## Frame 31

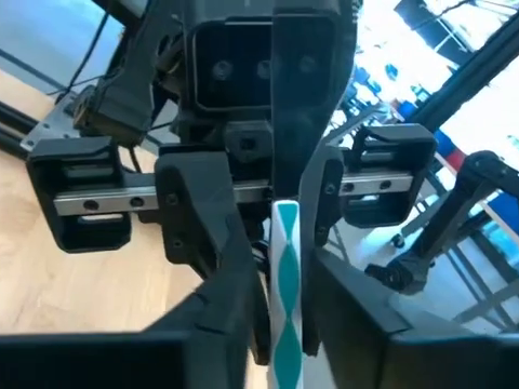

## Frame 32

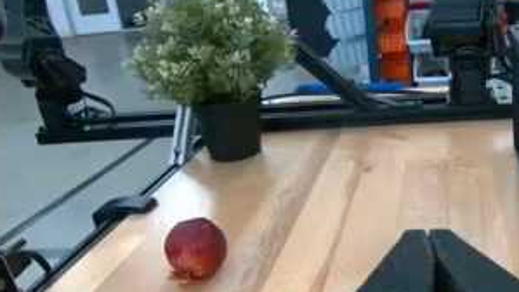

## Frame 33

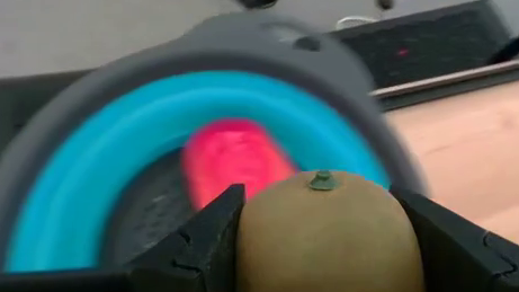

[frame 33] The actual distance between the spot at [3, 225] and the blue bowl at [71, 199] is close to 1.3 inches.
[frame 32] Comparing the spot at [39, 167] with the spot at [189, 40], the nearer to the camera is the spot at [189, 40].
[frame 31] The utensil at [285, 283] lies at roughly 4.2 inches from the camera.
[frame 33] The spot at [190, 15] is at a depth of 57.3 inches.
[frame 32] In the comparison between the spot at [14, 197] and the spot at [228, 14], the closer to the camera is the spot at [228, 14].
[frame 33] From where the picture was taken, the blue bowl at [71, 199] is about 7.3 inches away.
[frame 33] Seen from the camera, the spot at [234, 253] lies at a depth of 3.2 inches.
